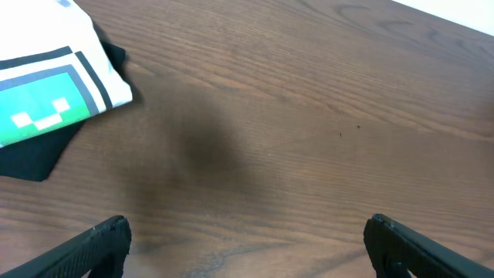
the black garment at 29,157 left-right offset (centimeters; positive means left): 19
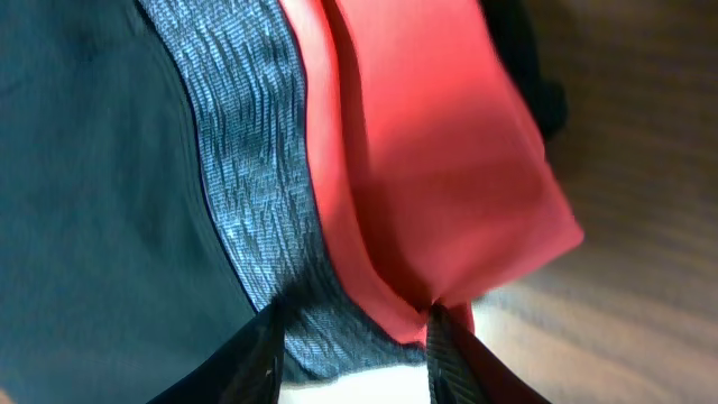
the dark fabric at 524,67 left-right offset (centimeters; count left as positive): -4
